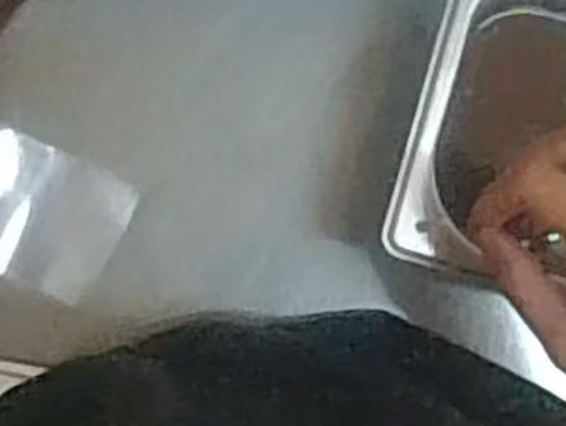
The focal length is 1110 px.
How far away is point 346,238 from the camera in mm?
578

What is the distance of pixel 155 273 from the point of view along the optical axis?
0.582 metres

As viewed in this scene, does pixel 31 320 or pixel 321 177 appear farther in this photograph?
pixel 31 320

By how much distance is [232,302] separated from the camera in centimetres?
57.8

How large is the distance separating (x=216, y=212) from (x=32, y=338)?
0.195m

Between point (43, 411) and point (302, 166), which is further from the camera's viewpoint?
point (302, 166)

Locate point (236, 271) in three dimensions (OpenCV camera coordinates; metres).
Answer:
(-0.024, 0.030, 0.581)

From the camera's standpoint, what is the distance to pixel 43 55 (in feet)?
1.902

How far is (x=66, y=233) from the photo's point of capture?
57.9 centimetres

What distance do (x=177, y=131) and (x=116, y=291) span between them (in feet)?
0.291

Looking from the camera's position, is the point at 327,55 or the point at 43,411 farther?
the point at 327,55

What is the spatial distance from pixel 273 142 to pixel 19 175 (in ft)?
0.435

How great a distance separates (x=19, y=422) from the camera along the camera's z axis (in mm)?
513

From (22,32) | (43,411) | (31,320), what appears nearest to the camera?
(43,411)

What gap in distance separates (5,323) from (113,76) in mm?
205

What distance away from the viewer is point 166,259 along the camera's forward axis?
22.96 inches

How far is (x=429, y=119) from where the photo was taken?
49.1cm

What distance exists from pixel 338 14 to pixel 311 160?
7.9 cm

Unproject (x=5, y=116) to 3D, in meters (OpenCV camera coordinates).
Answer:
(-0.144, -0.050, 0.578)

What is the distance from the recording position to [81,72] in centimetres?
58.3

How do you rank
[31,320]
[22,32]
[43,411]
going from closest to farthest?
[43,411], [22,32], [31,320]

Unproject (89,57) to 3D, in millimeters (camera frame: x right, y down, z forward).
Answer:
(-102, -82, 583)

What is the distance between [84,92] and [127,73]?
0.079 ft
